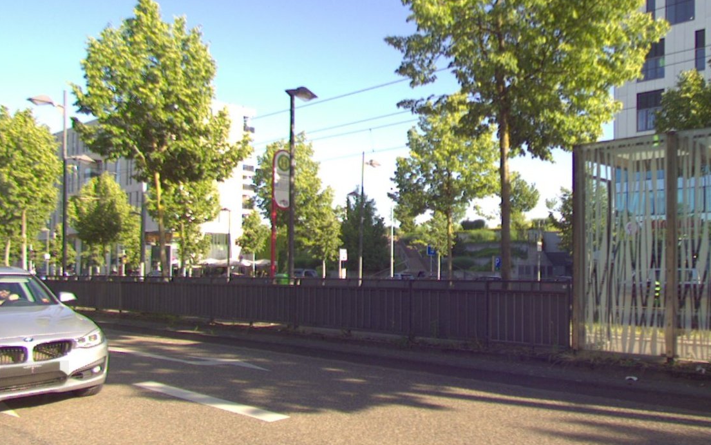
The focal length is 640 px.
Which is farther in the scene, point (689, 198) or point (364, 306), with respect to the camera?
point (364, 306)

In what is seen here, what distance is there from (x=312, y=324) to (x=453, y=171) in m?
12.8

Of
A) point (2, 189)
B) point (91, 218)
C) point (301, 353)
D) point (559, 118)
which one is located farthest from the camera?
point (91, 218)

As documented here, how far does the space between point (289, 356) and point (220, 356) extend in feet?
3.73

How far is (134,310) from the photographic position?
54.0ft

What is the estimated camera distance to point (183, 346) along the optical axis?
474 inches

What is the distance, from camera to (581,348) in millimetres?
7758

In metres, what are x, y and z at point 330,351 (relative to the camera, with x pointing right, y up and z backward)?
(-0.38, -1.97, -10.10)

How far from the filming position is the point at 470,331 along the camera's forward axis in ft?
29.5

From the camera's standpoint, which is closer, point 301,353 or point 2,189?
point 301,353

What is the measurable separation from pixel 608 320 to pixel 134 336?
982cm

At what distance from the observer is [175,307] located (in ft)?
49.1

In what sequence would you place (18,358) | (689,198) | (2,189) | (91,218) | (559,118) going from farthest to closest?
(91,218)
(2,189)
(559,118)
(18,358)
(689,198)

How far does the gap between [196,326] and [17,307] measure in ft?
18.3

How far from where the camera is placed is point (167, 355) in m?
10.9

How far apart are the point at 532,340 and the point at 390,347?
2403mm

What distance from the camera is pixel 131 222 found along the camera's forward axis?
46083mm

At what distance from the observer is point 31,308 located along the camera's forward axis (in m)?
8.76

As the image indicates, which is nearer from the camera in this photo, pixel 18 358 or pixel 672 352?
pixel 672 352

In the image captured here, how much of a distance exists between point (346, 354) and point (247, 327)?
3470 mm

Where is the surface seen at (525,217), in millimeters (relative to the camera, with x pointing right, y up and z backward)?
(17990, 584, -66073)

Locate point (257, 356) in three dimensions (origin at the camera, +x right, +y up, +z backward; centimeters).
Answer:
(-155, -211, -1049)

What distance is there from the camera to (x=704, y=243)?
6.81 m
